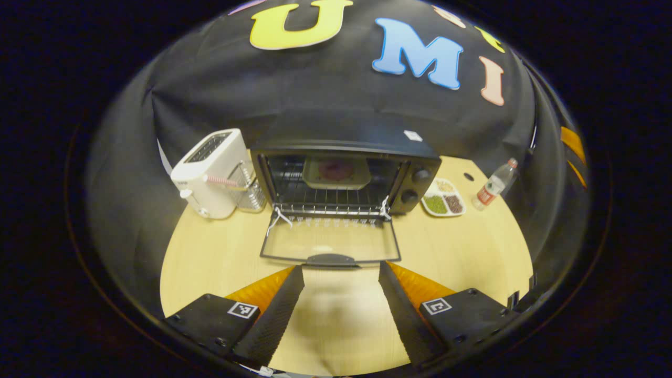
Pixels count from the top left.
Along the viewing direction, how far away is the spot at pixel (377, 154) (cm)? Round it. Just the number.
26
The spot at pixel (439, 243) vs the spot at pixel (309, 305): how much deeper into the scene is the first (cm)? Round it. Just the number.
10
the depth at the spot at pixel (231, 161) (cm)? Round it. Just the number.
35
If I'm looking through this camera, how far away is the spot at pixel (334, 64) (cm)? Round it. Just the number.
38
